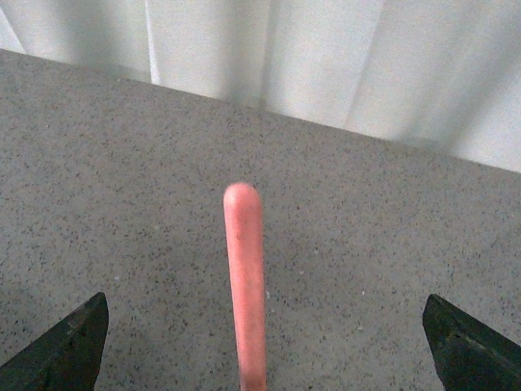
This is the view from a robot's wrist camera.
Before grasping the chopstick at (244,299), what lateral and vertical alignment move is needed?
left 0.1in and up 0.3in
